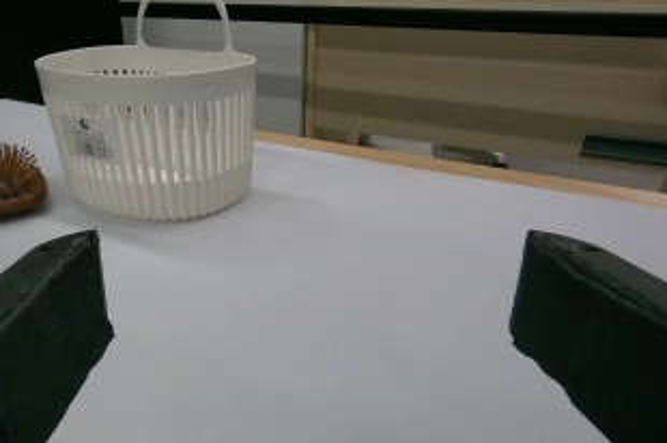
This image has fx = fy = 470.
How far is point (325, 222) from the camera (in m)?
0.326
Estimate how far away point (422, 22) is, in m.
1.014
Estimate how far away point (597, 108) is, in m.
1.197
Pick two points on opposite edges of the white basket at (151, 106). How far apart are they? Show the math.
Physical size ~ 13.9 cm
Opposite edges: (55, 130), (252, 76)
Size in pixels = sqrt((252 - 55)**2 + (130 - 76)**2) = 204 px
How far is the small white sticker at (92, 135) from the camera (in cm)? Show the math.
Physical size ~ 2.5 cm
Opposite edges: (90, 156), (94, 119)
Size in pixels = sqrt((94 - 90)**2 + (156 - 119)**2) = 37 px
Depth = focal length * physical size / size in pixels = 470 * 2.5 / 37 = 31.8 cm
